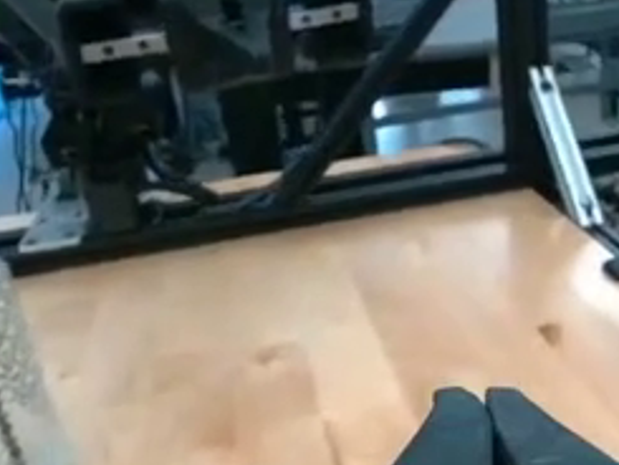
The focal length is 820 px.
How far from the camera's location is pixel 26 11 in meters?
0.677

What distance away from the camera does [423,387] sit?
45.5cm

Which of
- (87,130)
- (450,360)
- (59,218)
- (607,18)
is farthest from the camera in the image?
(607,18)

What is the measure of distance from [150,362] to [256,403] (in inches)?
3.94

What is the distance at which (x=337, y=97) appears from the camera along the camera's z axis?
111.7cm

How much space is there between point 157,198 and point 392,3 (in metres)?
0.721

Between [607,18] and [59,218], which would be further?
[607,18]

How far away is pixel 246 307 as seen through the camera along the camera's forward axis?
0.596 meters

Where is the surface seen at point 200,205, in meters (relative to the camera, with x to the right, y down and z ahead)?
(-0.094, -0.022, 0.750)

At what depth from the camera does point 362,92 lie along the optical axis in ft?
2.294

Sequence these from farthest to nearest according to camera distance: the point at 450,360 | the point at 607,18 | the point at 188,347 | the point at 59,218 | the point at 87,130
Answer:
the point at 607,18 > the point at 59,218 > the point at 87,130 > the point at 188,347 > the point at 450,360

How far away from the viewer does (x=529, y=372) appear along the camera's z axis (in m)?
0.450

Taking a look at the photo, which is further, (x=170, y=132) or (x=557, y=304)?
(x=170, y=132)

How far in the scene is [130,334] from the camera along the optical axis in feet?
1.904

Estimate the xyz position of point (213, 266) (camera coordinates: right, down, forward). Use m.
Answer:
(-0.075, 0.028, 0.674)

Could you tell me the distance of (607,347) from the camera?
463mm

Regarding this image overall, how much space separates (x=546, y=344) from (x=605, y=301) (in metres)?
0.066

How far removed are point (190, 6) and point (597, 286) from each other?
0.313m

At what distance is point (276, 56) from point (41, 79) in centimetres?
26.2

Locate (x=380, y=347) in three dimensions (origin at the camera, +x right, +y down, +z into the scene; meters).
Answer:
(0.045, 0.072, 0.508)

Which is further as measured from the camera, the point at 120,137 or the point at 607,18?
the point at 607,18

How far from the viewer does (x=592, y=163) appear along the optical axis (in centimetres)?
74.1

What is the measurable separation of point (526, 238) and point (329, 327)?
19.0 cm
